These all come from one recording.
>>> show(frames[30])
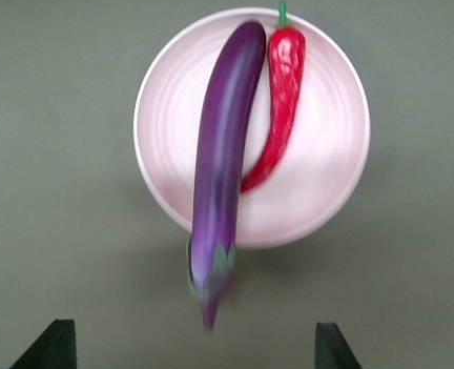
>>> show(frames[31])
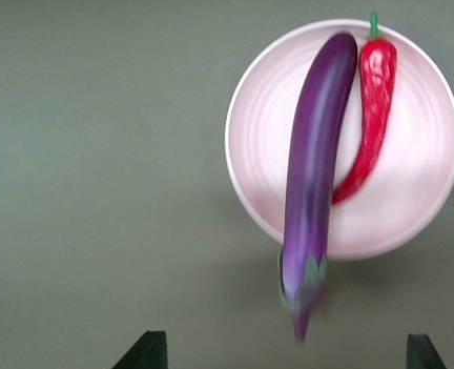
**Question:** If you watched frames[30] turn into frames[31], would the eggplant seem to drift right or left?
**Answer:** right

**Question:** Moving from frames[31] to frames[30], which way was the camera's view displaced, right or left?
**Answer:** right

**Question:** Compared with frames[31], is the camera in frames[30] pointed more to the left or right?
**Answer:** right

